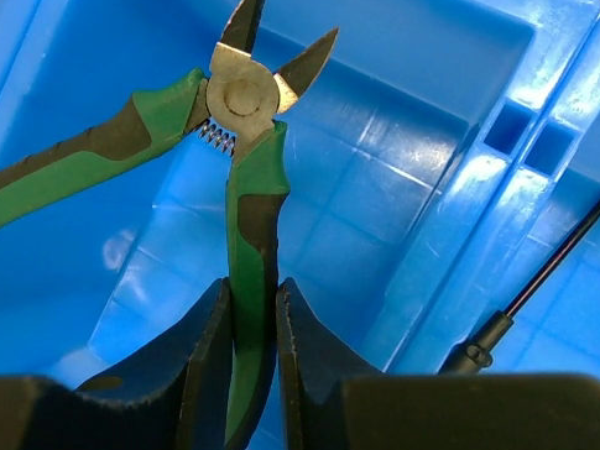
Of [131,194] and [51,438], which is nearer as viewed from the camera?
[51,438]

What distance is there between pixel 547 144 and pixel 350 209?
0.124 meters

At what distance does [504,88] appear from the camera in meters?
0.125

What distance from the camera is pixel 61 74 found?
16.3 cm

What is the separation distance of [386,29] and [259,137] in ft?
0.265

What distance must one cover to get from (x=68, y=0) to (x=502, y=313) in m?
0.209

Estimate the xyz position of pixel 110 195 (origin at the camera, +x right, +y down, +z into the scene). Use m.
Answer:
(-0.088, -0.013, 0.222)

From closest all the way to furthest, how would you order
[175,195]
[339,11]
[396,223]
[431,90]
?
[339,11] → [431,90] → [396,223] → [175,195]

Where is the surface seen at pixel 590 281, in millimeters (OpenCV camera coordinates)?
(125, 24, 216)

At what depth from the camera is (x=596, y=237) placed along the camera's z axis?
0.216 meters

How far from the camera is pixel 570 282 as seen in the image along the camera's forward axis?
21.8 centimetres

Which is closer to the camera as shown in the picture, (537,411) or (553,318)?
(537,411)

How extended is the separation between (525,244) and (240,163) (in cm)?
15.6

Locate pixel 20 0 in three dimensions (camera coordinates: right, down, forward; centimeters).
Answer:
(-9.2, -7.4, 15.5)

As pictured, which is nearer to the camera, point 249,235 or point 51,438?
point 51,438

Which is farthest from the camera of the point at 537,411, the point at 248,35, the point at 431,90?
the point at 431,90

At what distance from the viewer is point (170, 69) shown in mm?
216

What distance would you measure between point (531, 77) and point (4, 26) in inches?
6.36

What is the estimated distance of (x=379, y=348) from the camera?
129 mm

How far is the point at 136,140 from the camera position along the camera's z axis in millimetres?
119

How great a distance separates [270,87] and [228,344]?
2.51 inches

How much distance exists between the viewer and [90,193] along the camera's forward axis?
208mm

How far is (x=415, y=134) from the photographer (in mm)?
233
